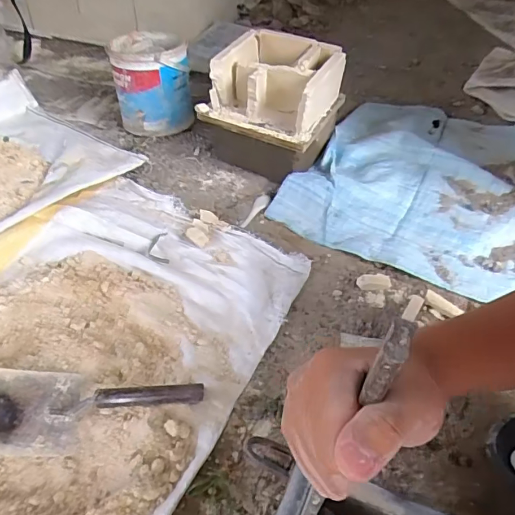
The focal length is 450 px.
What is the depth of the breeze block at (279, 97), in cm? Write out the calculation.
Opposite edges: (210, 59), (337, 100)
Physical size ≈ 27.4 cm
Size in the image = √((337 - 210)² + (100 - 59)²) = 133 px
Distance = focal length × physical size / size in the image = 450 × 27.4 / 133 = 92.7 cm
